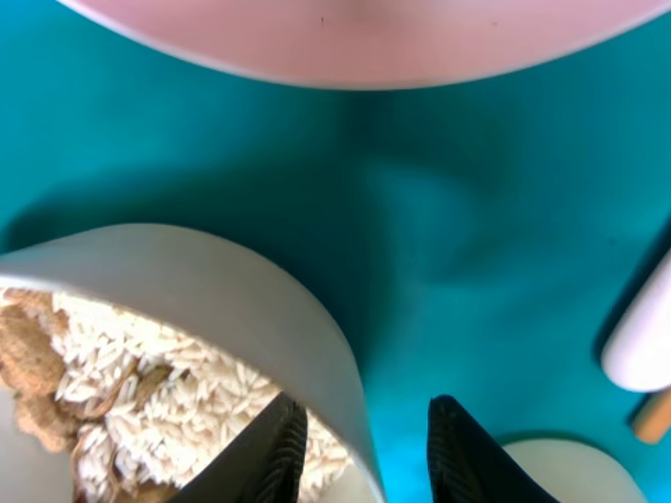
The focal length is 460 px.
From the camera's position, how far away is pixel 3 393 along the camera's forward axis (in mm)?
126

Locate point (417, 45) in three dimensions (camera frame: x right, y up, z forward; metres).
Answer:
(0.013, 0.034, 0.074)

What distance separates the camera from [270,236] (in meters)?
0.11

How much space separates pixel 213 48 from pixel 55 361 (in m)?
0.09

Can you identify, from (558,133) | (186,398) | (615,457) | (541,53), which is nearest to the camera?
(541,53)

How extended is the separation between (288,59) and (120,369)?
0.09 m

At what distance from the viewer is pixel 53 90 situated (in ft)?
0.34

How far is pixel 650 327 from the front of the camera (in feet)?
0.34

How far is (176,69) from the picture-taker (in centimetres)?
9.8

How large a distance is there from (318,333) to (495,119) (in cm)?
6.1

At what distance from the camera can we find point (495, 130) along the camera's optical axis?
0.309 ft

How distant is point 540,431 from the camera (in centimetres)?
13.2

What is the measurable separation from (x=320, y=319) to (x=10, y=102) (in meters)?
0.09

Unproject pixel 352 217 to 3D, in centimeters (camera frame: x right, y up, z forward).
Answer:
(0.4, 0.8, 10.8)

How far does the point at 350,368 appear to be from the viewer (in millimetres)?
111

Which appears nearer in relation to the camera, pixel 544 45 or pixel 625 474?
pixel 544 45

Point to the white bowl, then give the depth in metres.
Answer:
(200, 299), 0.088 metres
